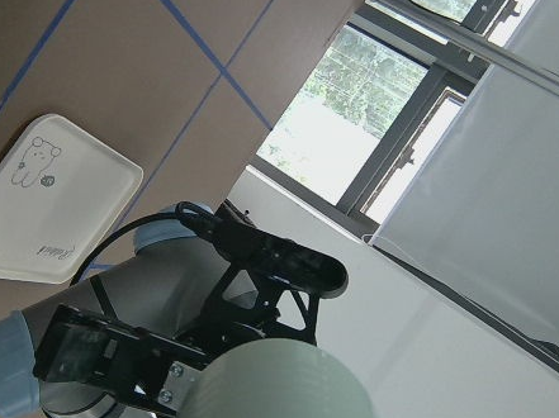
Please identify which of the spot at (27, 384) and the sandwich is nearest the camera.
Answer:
I can't answer that: there isn't a sandwich in the photo.
Let me know how far beyond the tray at (42, 205) the spot at (399, 217) sits along the viewing direction. (Unit: m) Round it.
Answer:
1.8 m
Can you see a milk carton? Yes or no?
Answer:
no
